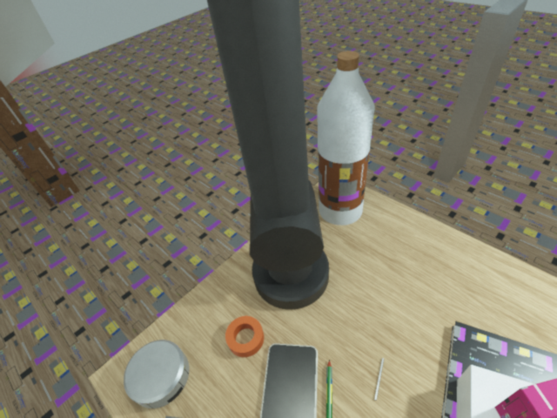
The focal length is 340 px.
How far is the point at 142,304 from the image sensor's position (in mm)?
1608

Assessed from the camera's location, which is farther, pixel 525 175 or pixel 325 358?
pixel 525 175

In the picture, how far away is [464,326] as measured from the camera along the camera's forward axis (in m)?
0.486

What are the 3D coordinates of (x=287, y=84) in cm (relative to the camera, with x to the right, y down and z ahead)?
(0.8, -11.3, 30.7)

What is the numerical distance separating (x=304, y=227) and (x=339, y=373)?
8.78 inches

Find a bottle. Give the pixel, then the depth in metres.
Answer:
(344, 143), 0.521 metres

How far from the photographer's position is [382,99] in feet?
8.779

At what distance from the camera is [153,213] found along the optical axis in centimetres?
203.1

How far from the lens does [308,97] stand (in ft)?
9.222

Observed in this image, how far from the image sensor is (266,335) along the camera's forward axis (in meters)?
0.523

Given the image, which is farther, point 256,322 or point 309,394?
point 256,322

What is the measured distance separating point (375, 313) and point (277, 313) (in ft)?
0.513

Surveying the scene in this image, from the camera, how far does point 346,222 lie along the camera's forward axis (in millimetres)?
656

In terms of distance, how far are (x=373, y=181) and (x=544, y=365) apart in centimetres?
165.3

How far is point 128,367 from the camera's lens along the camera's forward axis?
47.4cm

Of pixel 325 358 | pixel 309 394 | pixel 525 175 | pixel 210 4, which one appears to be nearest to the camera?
pixel 210 4

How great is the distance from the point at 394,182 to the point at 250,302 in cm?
165.8

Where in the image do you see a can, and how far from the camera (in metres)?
(156, 374), 0.465 metres

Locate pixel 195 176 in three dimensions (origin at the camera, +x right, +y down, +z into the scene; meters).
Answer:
(-0.555, -0.218, 2.240)
